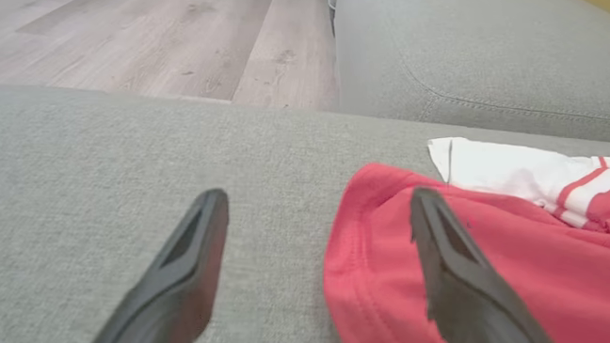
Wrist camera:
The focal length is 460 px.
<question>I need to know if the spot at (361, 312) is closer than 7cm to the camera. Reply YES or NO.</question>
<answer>NO</answer>
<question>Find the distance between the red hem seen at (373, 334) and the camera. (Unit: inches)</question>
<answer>~6.2in</answer>
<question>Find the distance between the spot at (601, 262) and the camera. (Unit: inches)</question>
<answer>~6.4in</answer>
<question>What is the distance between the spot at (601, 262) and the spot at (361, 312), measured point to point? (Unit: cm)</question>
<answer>~9.0cm</answer>
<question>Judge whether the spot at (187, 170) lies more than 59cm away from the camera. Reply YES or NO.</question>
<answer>NO</answer>
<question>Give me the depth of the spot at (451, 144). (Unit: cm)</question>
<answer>~30.8cm</answer>
